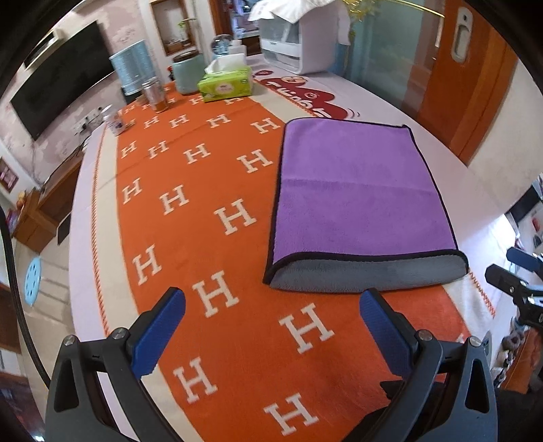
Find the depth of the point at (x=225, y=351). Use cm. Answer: 20.4 cm
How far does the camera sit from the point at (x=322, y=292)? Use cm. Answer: 22.8 cm
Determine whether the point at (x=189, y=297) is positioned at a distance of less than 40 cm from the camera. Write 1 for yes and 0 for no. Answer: 1
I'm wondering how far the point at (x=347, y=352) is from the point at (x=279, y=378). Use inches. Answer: 3.2 in
